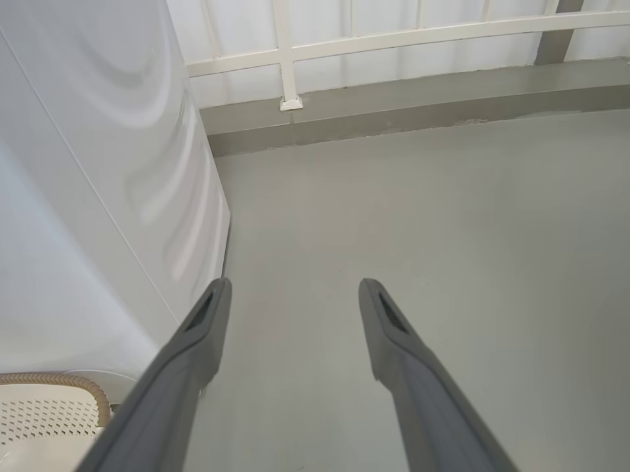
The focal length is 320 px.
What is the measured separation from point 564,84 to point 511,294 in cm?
87.3

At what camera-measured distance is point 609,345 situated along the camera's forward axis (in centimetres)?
48.7

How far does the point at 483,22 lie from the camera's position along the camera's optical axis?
104.9cm

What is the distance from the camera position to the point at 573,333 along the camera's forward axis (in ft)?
1.660

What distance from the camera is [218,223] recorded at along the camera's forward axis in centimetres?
65.8

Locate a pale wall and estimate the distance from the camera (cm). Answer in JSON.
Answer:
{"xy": [239, 27], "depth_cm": 104.0}

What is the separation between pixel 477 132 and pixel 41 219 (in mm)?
1097

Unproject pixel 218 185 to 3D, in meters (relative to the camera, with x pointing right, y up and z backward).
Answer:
(-0.214, 0.111, -0.702)

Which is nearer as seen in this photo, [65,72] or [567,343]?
[65,72]

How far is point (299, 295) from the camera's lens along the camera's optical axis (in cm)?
59.3

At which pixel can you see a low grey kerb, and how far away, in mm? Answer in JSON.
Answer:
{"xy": [422, 98], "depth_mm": 1082}

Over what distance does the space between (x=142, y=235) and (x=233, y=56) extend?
0.920 meters

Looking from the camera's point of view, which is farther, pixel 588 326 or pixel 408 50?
pixel 408 50

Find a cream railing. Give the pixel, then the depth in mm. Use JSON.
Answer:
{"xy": [422, 33], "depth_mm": 1059}

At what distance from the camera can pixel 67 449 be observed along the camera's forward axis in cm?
39.3

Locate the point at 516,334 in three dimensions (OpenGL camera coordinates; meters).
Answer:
(0.308, -0.153, -0.510)

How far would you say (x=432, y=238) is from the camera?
688 mm

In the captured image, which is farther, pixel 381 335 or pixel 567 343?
pixel 567 343

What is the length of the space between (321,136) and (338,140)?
2.23 inches

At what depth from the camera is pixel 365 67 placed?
4.002ft
